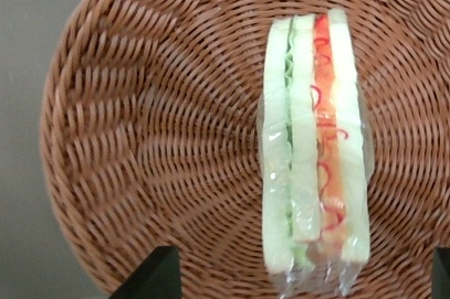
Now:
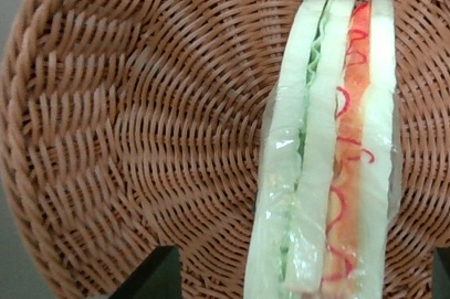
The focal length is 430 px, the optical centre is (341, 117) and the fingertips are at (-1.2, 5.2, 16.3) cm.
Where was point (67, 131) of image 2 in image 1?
[100, 167]
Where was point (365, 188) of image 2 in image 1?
[344, 158]
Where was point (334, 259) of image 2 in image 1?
[328, 214]
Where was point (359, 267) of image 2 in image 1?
[348, 215]
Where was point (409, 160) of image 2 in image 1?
[386, 139]
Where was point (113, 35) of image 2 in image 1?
[123, 81]
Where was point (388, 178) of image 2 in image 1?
[361, 147]
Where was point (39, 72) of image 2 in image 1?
[71, 121]
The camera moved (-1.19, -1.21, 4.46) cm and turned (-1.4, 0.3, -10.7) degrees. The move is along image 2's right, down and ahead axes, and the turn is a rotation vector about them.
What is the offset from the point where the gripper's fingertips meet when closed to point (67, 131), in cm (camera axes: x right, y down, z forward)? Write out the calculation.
In image 1: (100, 167)
Lens distortion: small
Without the rotation = (100, 167) rotated by (1.4, -0.3, 10.7) degrees = (93, 111)
Shift in x = 93 - 67 = 26 px
Pixels from centre = 93 - 341 = -248 px
Depth = (focal length · move right - pixels from centre · move ahead) / shift = (430 · (-1.19) - (-248) · 4.46) / 26 = (-511.7 - (-1106.08)) / 26 = 594.38 / 26 = 22.9 cm
Right of the camera ≈ -14.7 cm
Down from the camera ≈ 0.8 cm
Offset = (right, down, depth) - fingertips = (-14.7, 0.8, 22.9) - (-1.2, 5.2, 16.3) = (-13.5, -4.4, 6.6) cm
Between the fingers? no
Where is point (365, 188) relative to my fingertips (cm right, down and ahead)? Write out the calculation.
In image 1: (344, 158)
Lens distortion: small
Without the rotation = (344, 158) rotated by (1.4, -0.3, 10.7) degrees = (335, 147)
Shift in y = 147 - 188 = -41 px
Pixels from centre = 147 - 117 = 30 px
Depth = (focal length · move down - pixels from centre · move ahead) / shift = (430 · (-1.21) - 30 · 4.46) / (-41) = (-520.3 - 133.8) / (-41) = -654.1 / (-41) = 16.0 cm
Right of the camera = (x - centre x) · depth / focal length = (365 - 341) · 16.0 / 430 = 0.9 cm
Down from the camera = (y - centre y) · depth / focal length = (188 - 117) · 16.0 / 430 = 2.6 cm
Offset = (right, down, depth) - fingertips = (0.9, 2.6, 16.0) - (-1.2, 5.2, 16.3) = (2.1, -2.6, -0.3) cm
Between the fingers? no
